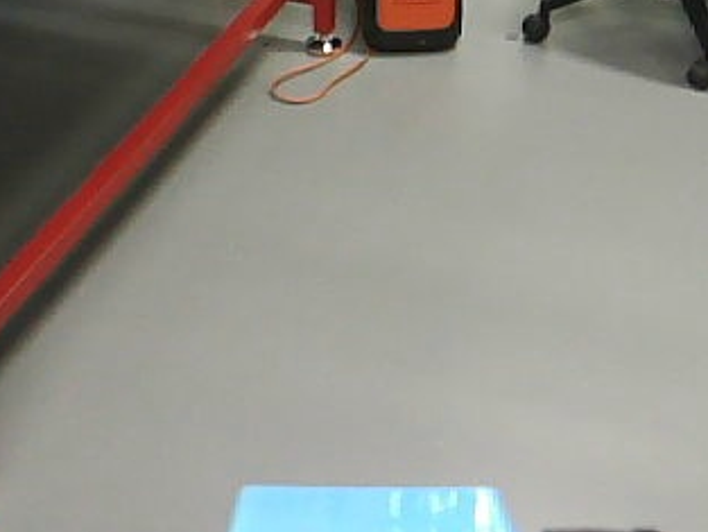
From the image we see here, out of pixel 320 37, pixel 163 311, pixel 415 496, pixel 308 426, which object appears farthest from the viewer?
pixel 320 37

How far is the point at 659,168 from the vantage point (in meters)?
2.138

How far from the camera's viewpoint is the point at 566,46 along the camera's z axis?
249.7 cm

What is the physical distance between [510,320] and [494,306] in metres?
0.038

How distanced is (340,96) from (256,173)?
316 mm

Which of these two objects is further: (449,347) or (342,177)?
(342,177)

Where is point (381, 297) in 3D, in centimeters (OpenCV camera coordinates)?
(4.3, 5.1, 184.5)

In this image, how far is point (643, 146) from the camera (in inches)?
86.55

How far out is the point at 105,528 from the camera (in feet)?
4.872

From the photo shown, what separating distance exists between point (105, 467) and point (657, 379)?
816mm

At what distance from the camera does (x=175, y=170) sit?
2.111 metres

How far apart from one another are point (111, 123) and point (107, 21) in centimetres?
41.8

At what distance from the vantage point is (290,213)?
2015mm

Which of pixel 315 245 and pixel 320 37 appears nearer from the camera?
pixel 315 245

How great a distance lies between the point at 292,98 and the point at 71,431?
94.5 centimetres

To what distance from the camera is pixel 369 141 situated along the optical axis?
2.199 metres

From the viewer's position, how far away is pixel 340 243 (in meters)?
1.953

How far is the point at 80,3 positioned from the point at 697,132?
1.379 metres

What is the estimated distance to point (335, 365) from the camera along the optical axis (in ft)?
5.651

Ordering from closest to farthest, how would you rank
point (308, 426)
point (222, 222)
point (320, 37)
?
point (308, 426), point (222, 222), point (320, 37)

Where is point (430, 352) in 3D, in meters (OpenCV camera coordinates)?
(0.117, 0.132, 1.748)

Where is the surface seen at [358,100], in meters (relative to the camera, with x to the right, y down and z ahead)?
(0.008, -0.331, 2.310)

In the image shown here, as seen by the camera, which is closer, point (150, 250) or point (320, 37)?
point (150, 250)
